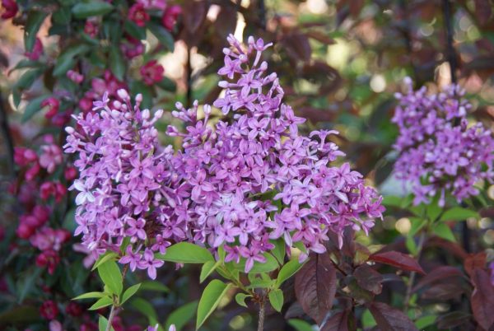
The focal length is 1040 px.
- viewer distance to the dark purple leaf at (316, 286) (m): 0.589
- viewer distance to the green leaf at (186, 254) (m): 0.556
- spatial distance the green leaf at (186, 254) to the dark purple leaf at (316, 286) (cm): 8.2
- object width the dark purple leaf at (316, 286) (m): 0.023
